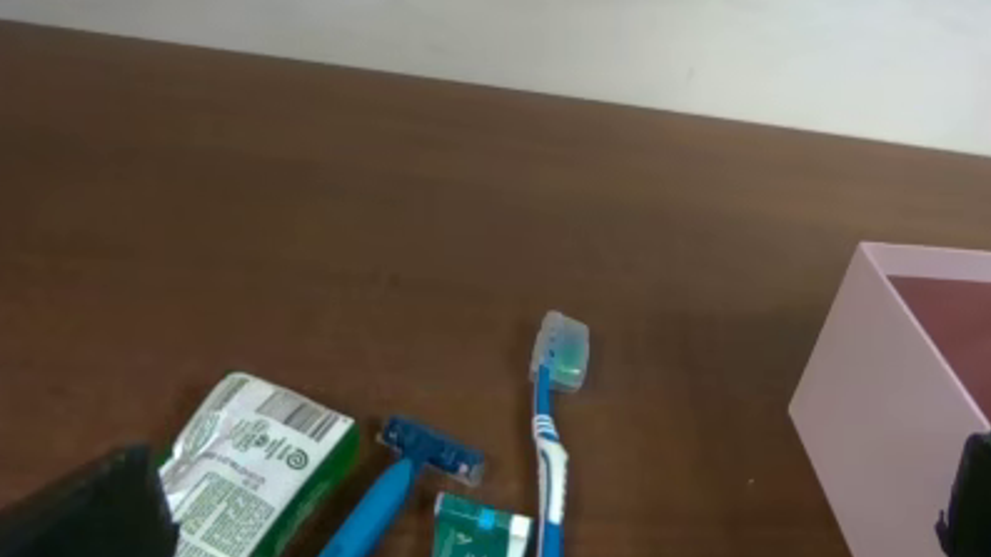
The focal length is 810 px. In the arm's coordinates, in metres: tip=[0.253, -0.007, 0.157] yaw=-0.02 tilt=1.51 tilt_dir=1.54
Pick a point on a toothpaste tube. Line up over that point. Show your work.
Toothpaste tube: pixel (483, 535)
Where the gripper would land: below the image
Error right in the image ≈ -0.002 m
Error up in the image ≈ 0.113 m
Image right, in the arm's axes = (cos(yaw), sin(yaw)) = (cos(-0.02), sin(-0.02)) = (1.000, -0.020)
Image up, in the arm's axes = (-sin(yaw), cos(yaw)) = (0.020, 1.000)
Move = error right × image right + error up × image up = -0.002 × (1.000, -0.020) + 0.113 × (0.020, 1.000) = (0.000, 0.113) m
New position = tip + move = (0.253, -0.007) + (0.000, 0.113) = (0.253, 0.106) m
Length of the move = √(0.000² + 0.113²) = 0.113 m
Lined up before the move (within 0.02 m)? 0.113 ≥ 0.02, so no
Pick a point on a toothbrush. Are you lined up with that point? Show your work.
Toothbrush: pixel (560, 340)
Where the gripper would land: below the image
Error right in the image ≈ 0.023 m
Error up in the image ≈ 0.215 m
Image right, in the arm's axes = (cos(yaw), sin(yaw)) = (cos(-0.02), sin(-0.02)) = (1.000, -0.020)
Image up, in the arm's axes = (-sin(yaw), cos(yaw)) = (0.020, 1.000)
Move = error right × image right + error up × image up = 0.023 × (1.000, -0.020) + 0.215 × (0.020, 1.000) = (0.027, 0.215) m
New position = tip + move = (0.253, -0.007) + (0.027, 0.215) = (0.280, 0.208) m
Length of the move = √(0.027² + 0.215²) = 0.217 m
Lined up (within 0.02 m)? 0.217 ≥ 0.02, so no
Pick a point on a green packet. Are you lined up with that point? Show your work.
Green packet: pixel (255, 465)
Where the gripper would land: below the image
Error right in the image ≈ -0.076 m
Error up in the image ≈ 0.112 m
Image right, in the arm's axes = (cos(yaw), sin(yaw)) = (cos(-0.02), sin(-0.02)) = (1.000, -0.020)
Image up, in the arm's axes = (-sin(yaw), cos(yaw)) = (0.020, 1.000)
Move = error right × image right + error up × image up = -0.076 × (1.000, -0.020) + 0.112 × (0.020, 1.000) = (-0.074, 0.114) m
New position = tip + move = (0.253, -0.007) + (-0.074, 0.114) = (0.179, 0.107) m
Length of the move = √((-0.074)² + 0.114²) = 0.136 m
Lined up (within 0.02 m)? 0.136 ≥ 0.02, so no
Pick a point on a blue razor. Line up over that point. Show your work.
Blue razor: pixel (423, 445)
Where the gripper would land: below the image
Error right in the image ≈ -0.028 m
Error up in the image ≈ 0.148 m
Image right, in the arm's axes = (cos(yaw), sin(yaw)) = (cos(-0.02), sin(-0.02)) = (1.000, -0.020)
Image up, in the arm's axes = (-sin(yaw), cos(yaw)) = (0.020, 1.000)
Move = error right × image right + error up × image up = -0.028 × (1.000, -0.020) + 0.148 × (0.020, 1.000) = (-0.025, 0.149) m
New position = tip + move = (0.253, -0.007) + (-0.025, 0.149) = (0.228, 0.142) m
Length of the move = √((-0.025)² + 0.149²) = 0.151 m
Lined up before the move (within 0.02 m)? 0.151 ≥ 0.02, so no
